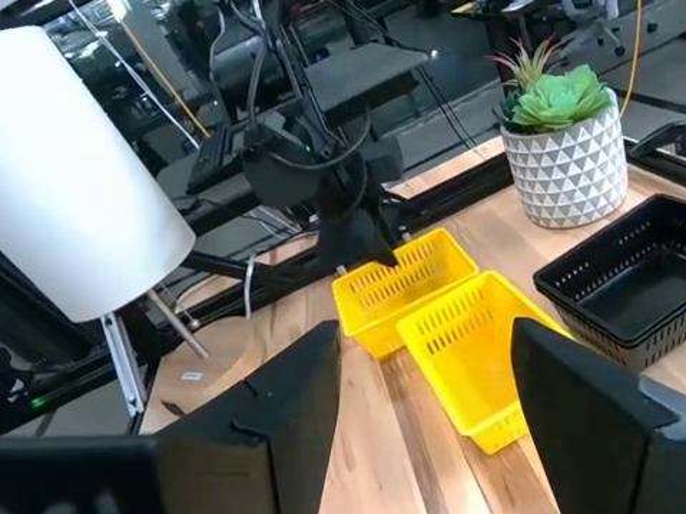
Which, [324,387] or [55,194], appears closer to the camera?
[324,387]

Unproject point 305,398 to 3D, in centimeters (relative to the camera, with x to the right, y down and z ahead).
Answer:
(-0.6, 2.2, 7.2)

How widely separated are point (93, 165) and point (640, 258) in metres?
0.534

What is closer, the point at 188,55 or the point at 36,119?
the point at 36,119

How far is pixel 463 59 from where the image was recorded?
3.523 meters

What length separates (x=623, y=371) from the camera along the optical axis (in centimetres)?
7.3

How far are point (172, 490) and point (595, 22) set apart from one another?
414.9 centimetres

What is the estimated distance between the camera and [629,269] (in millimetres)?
433

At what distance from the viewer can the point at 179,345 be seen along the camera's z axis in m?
0.667

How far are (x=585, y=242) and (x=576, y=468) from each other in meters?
0.390

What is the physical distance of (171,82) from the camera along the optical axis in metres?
3.554

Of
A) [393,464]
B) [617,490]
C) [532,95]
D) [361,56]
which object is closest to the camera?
[617,490]

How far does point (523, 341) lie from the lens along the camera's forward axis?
9.5 centimetres

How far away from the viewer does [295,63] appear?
42.3cm

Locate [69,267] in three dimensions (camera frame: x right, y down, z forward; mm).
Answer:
(-257, 10, 462)

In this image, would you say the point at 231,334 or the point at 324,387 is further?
the point at 231,334

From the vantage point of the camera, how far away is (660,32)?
315.4 cm

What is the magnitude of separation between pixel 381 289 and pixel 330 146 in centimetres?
23.2

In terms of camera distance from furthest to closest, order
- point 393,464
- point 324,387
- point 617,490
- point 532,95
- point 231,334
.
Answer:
point 231,334 → point 532,95 → point 393,464 → point 324,387 → point 617,490

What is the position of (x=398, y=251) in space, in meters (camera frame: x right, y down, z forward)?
(0.069, -0.007, 0.561)

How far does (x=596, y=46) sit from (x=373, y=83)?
3.212 m

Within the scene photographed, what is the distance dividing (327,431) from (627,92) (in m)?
3.244

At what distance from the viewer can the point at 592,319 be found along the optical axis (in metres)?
0.345
